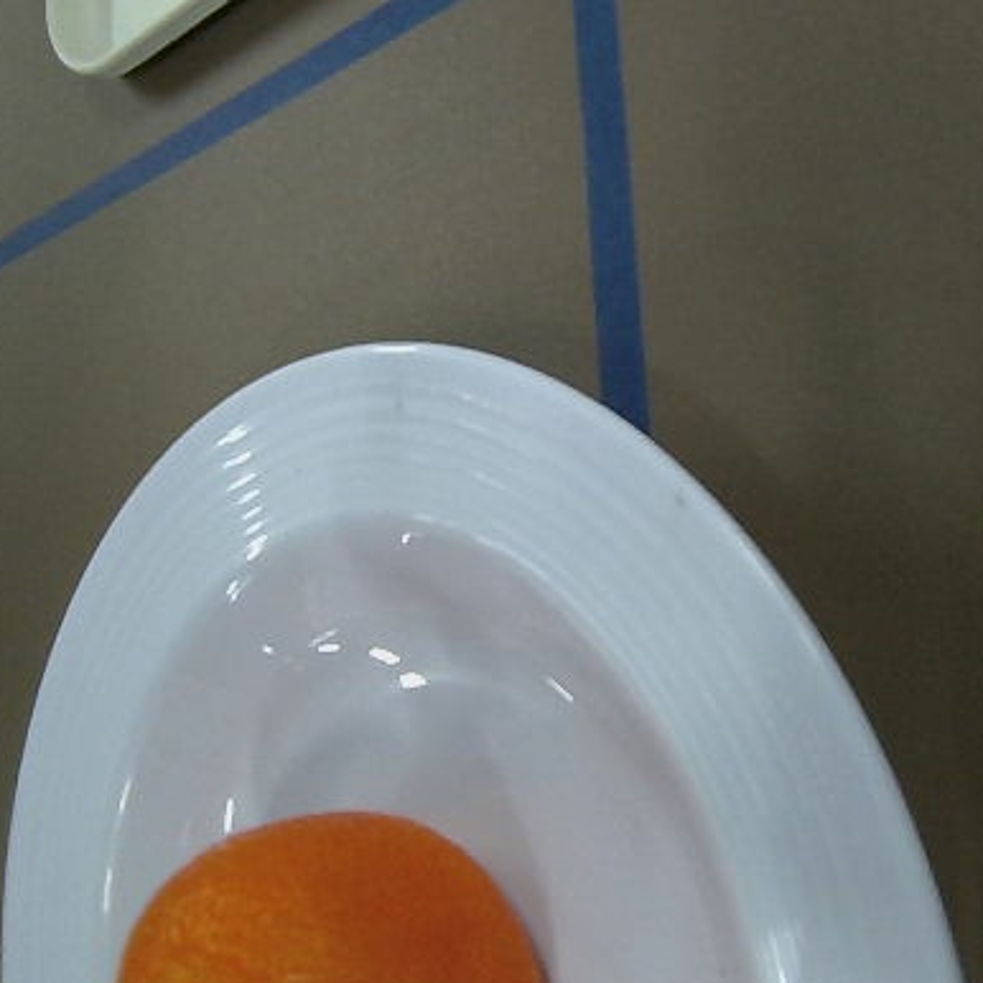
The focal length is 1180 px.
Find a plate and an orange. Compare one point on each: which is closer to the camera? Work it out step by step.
Plate: pixel (411, 581), depth ≈ 21.1 cm
Orange: pixel (324, 933), depth ≈ 17.7 cm
Comparison: 17.7 < 21.1
Closer to the camera: orange
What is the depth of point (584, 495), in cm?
17.5
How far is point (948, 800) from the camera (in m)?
0.17
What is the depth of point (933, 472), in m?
0.17
